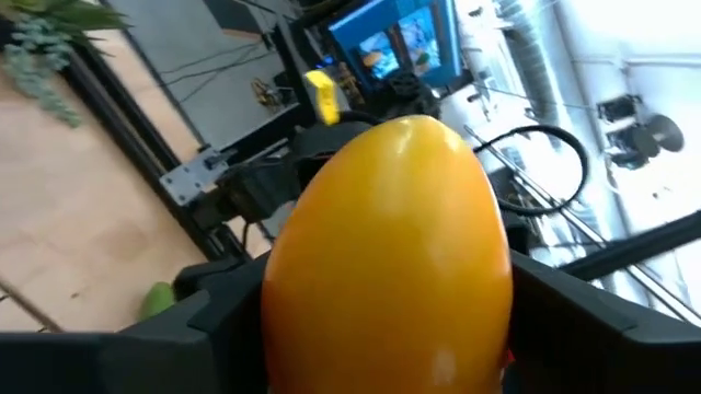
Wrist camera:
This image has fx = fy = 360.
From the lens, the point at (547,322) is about 0.08 metres away.
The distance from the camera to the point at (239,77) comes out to 3.21 metres.
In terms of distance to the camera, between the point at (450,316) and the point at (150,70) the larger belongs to the point at (150,70).
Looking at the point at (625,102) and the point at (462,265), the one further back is the point at (625,102).
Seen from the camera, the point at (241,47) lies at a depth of 3.52 metres.
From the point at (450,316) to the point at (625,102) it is 4.11 metres.
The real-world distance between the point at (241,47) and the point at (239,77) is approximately 0.51 metres.
